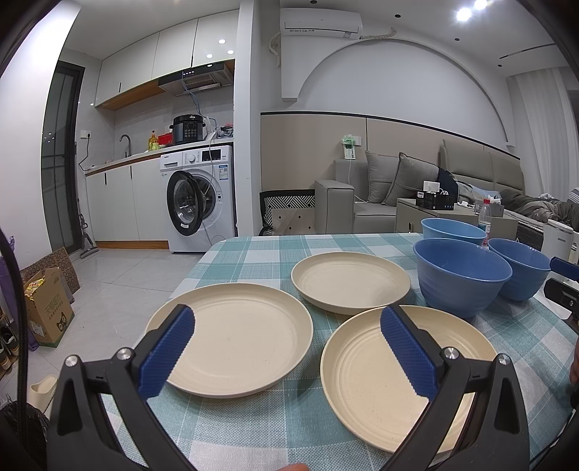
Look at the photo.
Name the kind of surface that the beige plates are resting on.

A table with a checked covering

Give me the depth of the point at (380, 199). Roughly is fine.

about 1.8 metres

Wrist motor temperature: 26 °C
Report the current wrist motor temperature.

The wrist motor temperature is 26 °C.

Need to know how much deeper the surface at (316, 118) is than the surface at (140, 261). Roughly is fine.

about 0.3 metres

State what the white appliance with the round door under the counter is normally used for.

It is used for washing clothes.

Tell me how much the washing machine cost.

Can't tell from a photo

